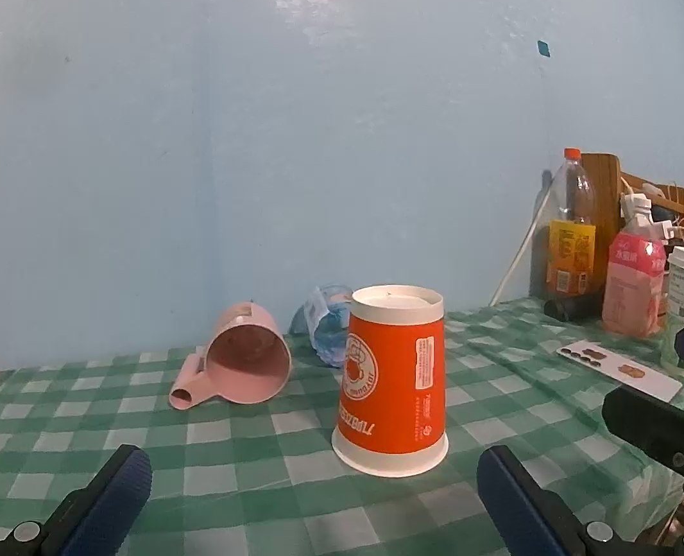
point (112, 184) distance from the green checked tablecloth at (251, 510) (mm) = 392
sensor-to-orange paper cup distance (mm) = 228
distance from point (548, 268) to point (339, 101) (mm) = 436
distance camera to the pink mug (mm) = 392
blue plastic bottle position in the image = (328, 323)
